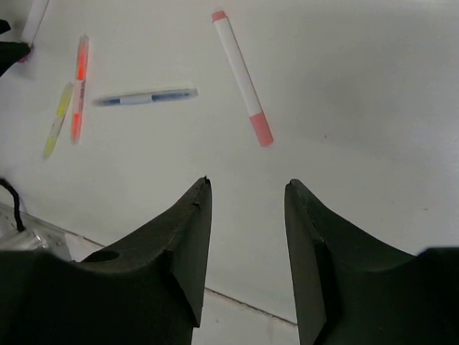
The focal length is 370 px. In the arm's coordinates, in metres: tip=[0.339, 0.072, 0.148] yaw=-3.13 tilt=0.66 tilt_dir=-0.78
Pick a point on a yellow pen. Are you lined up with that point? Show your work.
Yellow pen: at (65, 99)
Spot straight below the gripper: (351, 87)
Offset right in the image ≈ -0.351 m
Offset up in the image ≈ -0.060 m
Image right, in the arm's axes = (cos(yaw), sin(yaw)) = (cos(-3.13), sin(-3.13)) = (-1.000, -0.012)
Image up, in the arm's axes = (-sin(yaw), cos(yaw)) = (0.012, -1.000)
Move = offset right × image right + offset up × image up = -0.351 × (-1.000, -0.012) + (-0.060) × (0.012, -1.000) = (0.350, 0.064) m
New position = tip + move = (0.339, 0.072) + (0.350, 0.064) = (0.689, 0.136) m
Distance to move = √(0.350² + 0.064²) = 0.356 m
Lined up (within 0.02 m)? 0.356 ≥ 0.02, so no
